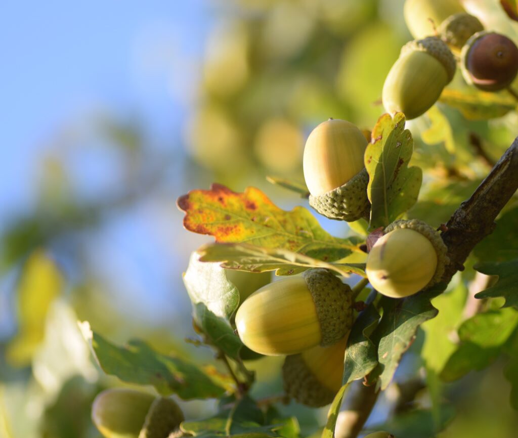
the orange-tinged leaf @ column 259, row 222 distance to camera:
8.9 inches
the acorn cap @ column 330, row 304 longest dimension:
0.7 inches
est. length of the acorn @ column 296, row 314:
1.1 inches
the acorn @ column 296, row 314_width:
0.7 inches
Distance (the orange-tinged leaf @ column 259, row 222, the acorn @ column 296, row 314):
1.1 inches
